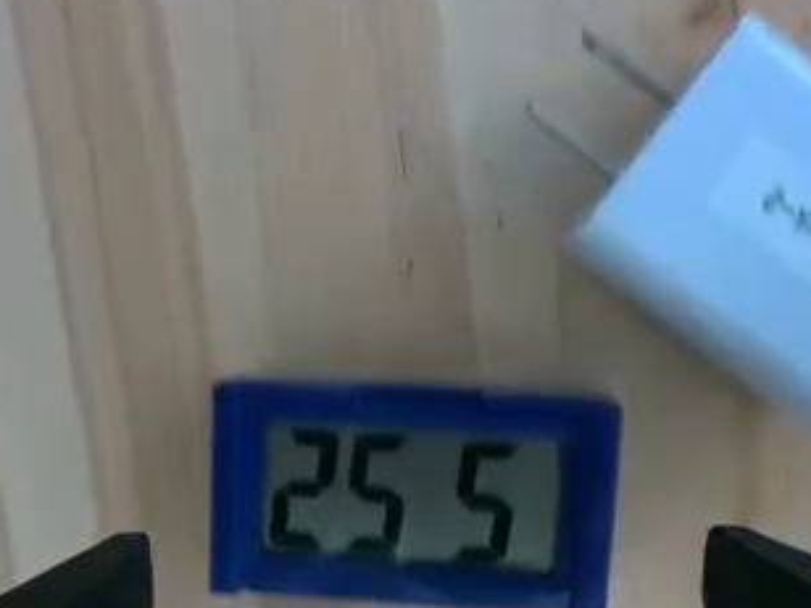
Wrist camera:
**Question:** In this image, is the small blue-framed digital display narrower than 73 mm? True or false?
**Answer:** true

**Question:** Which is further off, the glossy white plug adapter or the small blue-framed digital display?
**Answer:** I'd go with the small blue-framed digital display.

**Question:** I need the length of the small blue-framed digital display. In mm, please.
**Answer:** Best guess, 63 mm.

